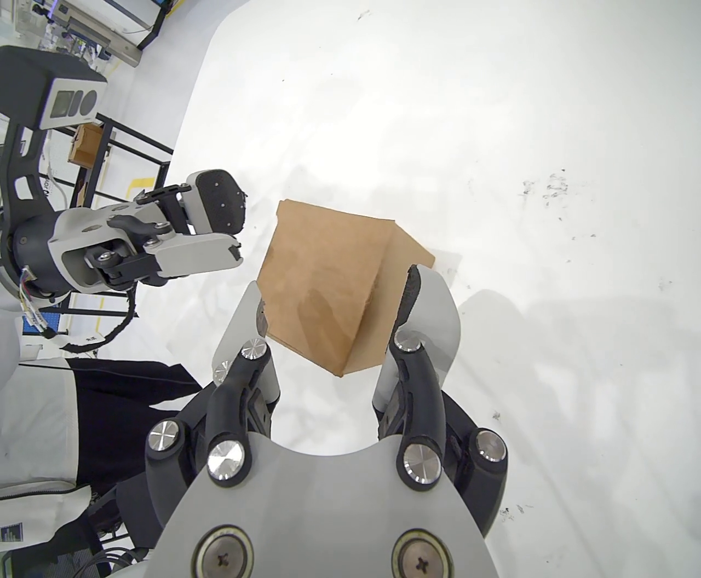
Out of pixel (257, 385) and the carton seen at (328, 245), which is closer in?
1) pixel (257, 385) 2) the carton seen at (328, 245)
1

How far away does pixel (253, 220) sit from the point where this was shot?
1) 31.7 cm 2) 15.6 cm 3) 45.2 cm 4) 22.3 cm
1

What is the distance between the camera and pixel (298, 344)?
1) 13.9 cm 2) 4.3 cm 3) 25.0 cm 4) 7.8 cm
1

